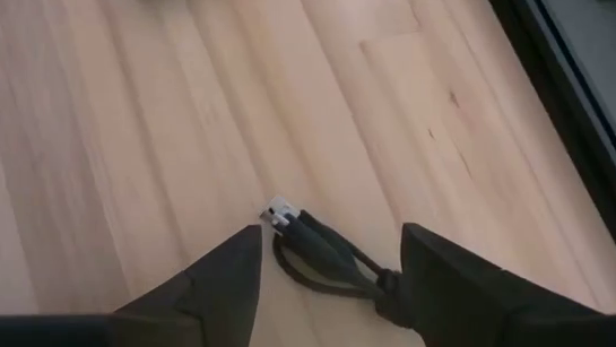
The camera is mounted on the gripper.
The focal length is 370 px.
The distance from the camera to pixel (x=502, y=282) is 3 in.
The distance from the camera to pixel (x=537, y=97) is 9 in.
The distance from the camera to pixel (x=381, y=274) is 6 in.
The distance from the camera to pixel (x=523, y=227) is 8 in.
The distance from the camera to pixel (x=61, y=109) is 6 in.
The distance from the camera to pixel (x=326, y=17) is 8 in.
